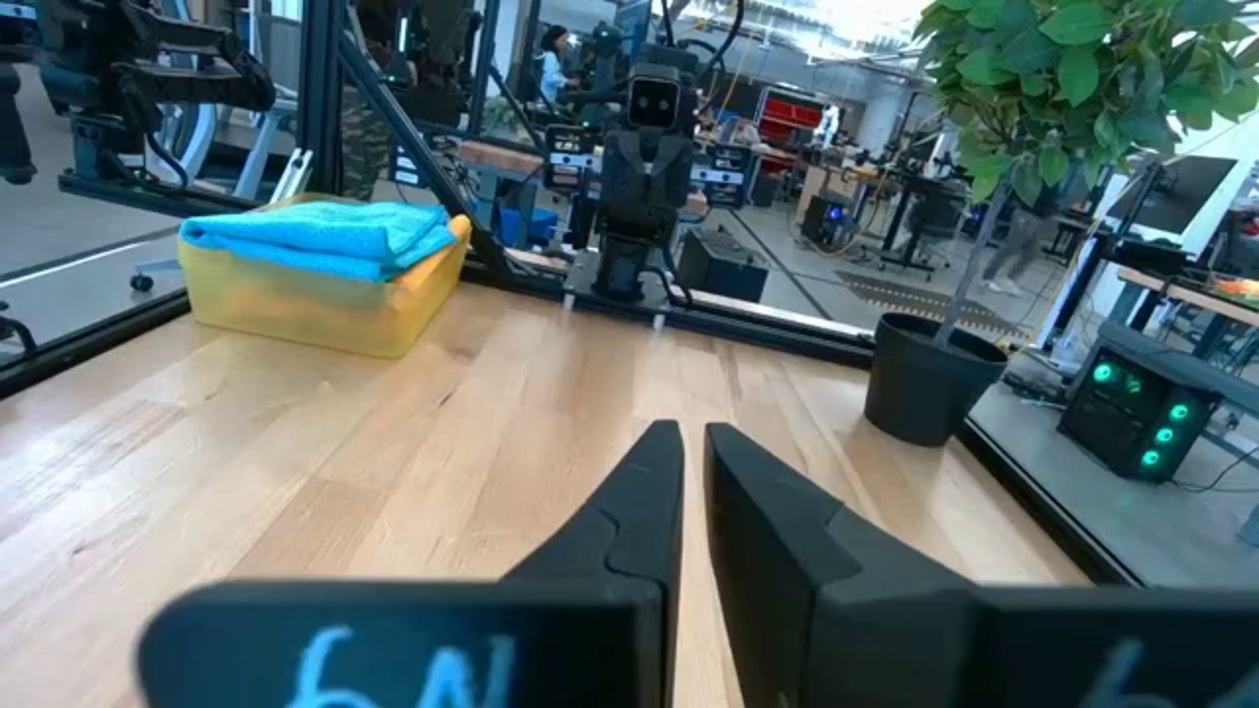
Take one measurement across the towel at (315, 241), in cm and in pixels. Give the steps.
Real size ~ 21.4 cm
Edge pixels: (185, 241), (453, 241)
Apparent size = 453 - 185 = 268 px
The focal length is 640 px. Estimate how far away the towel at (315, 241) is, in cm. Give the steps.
Distance from the camera = focal length * real size / apparent size = 640 * 21.4 / 268 = 51.1 cm
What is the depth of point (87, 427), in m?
0.36
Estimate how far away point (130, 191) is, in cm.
70.2
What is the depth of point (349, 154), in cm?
72.7
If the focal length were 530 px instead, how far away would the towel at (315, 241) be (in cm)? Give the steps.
Distance from the camera = focal length * real size / apparent size = 530 * 21.4 / 268 = 42.3 cm
